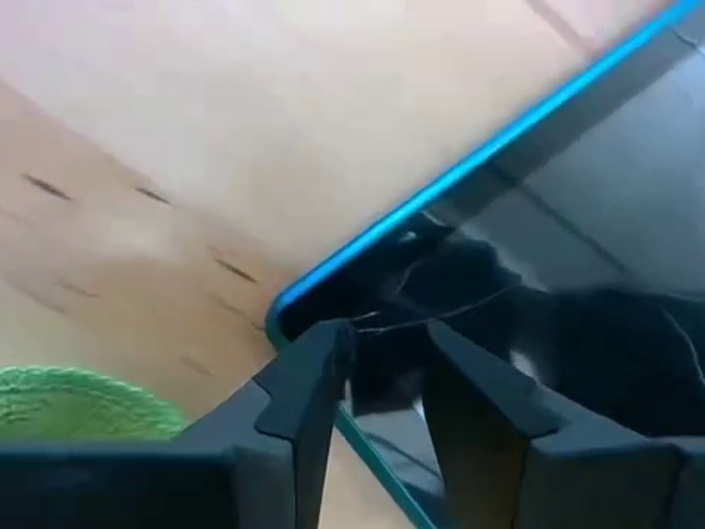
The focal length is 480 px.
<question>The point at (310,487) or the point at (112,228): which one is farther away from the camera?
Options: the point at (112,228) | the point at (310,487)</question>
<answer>the point at (112,228)</answer>
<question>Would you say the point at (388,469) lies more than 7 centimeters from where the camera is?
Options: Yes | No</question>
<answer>Yes</answer>
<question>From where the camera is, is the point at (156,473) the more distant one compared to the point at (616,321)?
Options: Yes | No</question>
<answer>No</answer>
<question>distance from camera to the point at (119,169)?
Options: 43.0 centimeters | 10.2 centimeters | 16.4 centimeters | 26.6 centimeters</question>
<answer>10.2 centimeters</answer>
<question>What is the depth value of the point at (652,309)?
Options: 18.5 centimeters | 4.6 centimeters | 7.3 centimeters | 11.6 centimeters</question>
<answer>11.6 centimeters</answer>
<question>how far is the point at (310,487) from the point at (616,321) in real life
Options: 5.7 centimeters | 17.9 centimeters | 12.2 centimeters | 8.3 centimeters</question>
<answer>8.3 centimeters</answer>
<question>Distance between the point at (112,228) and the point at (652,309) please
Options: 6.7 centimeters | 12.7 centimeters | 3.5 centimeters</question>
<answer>12.7 centimeters</answer>
